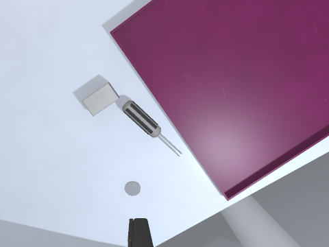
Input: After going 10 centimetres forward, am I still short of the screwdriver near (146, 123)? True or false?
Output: True.
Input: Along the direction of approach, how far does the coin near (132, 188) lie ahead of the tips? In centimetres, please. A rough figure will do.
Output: About 24 centimetres, forward only.
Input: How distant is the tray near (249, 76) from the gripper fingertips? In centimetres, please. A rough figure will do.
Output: The gap is 32 centimetres.
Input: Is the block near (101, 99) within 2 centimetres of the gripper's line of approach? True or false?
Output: False.
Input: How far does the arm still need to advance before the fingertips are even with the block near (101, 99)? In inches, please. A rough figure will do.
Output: That'd be 9 inches.
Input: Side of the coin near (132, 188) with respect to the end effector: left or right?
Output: Looks like right.
